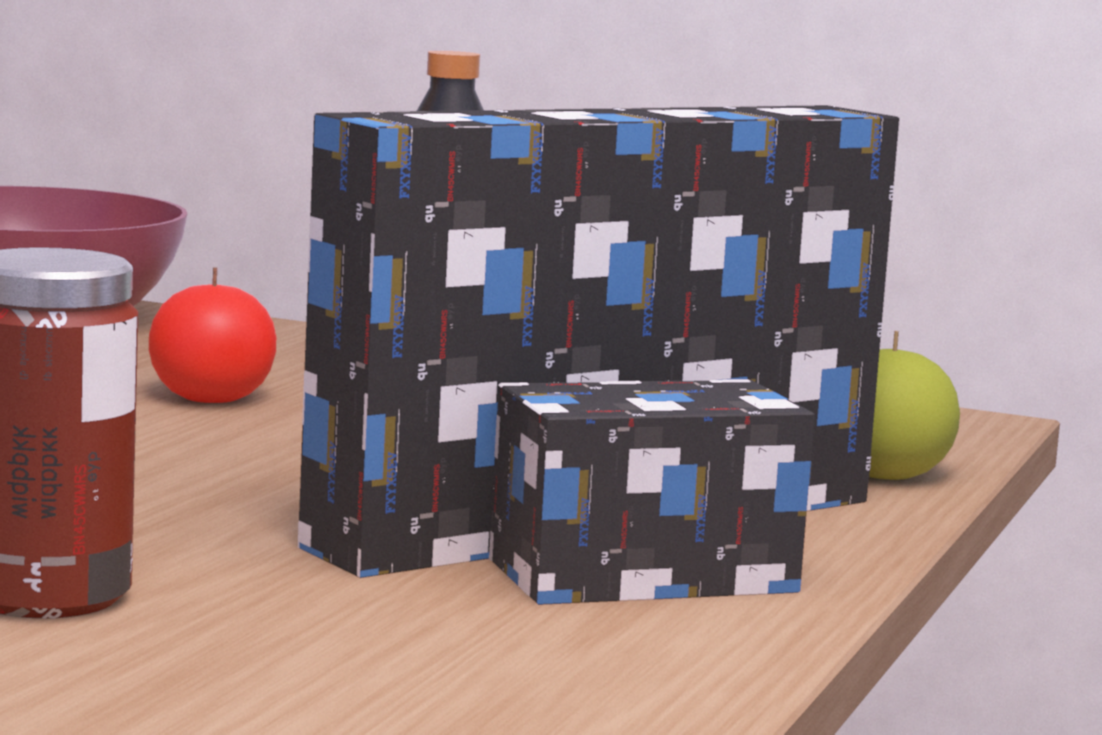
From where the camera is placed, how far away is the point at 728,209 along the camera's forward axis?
110.2 cm

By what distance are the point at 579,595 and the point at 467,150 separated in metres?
0.190

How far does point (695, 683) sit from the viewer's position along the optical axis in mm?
911

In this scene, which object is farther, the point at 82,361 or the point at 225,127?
the point at 225,127

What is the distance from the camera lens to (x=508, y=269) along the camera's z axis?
103.4 centimetres

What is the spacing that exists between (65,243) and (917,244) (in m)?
0.643

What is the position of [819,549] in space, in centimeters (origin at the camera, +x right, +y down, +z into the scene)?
(12.2, 8.3, 110.5)

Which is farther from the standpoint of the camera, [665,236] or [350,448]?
[665,236]

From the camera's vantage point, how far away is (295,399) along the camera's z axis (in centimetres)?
134.8

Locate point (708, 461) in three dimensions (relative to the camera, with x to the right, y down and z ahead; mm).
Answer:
(65, 39, 1008)

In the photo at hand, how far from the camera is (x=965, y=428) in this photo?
1374mm

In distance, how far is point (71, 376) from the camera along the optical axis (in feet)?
3.020

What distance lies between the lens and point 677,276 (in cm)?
109.2

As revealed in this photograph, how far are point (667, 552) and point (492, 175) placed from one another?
17.4 cm

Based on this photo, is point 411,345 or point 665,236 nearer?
point 411,345

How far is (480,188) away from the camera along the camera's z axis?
1.017 meters

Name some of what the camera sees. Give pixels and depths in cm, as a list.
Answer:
- jar (66, 431): 92.4 cm

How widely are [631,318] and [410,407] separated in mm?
120
